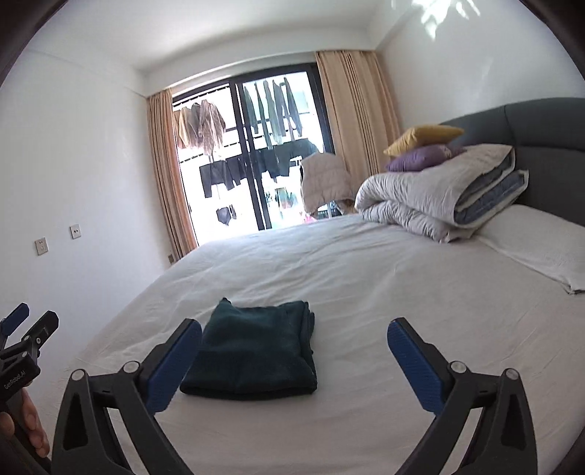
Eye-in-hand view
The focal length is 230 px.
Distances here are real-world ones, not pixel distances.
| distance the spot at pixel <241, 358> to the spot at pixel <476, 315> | 49.1 cm |
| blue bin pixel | blue bin not found |
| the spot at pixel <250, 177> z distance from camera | 259.0 cm |
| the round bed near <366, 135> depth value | round bed not visible |
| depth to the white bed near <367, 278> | 64.8 cm |
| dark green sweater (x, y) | <257, 357> |
